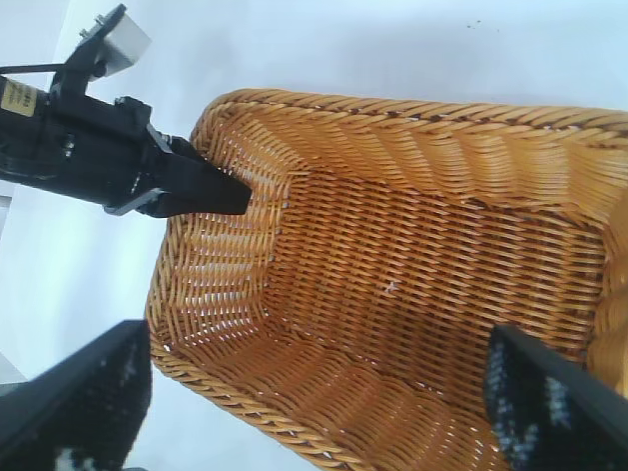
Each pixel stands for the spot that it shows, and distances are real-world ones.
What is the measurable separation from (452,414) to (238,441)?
6.55 inches

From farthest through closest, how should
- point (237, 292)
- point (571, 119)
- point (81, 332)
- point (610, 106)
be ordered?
point (81, 332)
point (237, 292)
point (610, 106)
point (571, 119)

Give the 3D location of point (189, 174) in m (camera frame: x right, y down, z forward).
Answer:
(-0.074, -0.036, 0.302)

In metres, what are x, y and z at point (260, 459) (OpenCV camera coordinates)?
(-0.037, 0.155, 0.362)

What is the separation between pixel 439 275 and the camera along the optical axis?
31.2 centimetres

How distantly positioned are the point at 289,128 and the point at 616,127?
183mm

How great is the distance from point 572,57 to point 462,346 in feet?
0.58

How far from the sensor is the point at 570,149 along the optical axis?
8.54 inches

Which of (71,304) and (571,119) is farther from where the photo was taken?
(71,304)

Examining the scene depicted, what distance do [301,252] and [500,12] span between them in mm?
206

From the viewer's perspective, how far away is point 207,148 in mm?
334

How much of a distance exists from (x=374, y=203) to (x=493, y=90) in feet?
0.33

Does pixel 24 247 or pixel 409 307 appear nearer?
pixel 409 307

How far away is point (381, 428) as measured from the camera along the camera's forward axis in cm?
26.0

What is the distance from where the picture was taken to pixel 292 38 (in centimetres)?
41.4

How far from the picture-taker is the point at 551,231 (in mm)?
282

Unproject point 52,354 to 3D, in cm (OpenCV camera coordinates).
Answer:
(-25.7, 11.7, 51.2)

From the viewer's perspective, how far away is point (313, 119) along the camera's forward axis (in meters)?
0.29

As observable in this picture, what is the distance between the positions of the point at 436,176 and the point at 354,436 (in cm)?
14.8

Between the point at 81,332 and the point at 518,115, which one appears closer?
the point at 518,115

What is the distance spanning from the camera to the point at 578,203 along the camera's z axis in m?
0.27

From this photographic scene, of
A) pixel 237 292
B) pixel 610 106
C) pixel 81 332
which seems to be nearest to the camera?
pixel 610 106

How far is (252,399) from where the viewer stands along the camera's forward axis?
0.27 metres
